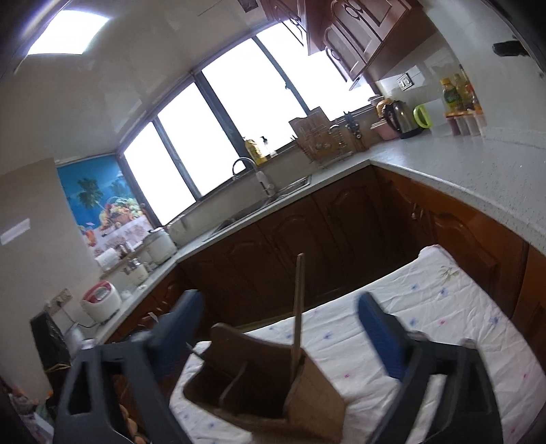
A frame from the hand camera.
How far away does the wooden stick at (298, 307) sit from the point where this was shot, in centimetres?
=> Approx. 14.7 centimetres
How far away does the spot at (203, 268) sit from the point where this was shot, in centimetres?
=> Approx. 138.6 centimetres
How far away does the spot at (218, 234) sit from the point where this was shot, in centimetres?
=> Approx. 130.1 centimetres
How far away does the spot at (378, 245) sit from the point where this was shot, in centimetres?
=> Approx. 113.1 centimetres
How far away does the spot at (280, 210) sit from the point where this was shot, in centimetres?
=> Approx. 114.0 centimetres
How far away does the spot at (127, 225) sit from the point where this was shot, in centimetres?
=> Approx. 178.4 centimetres
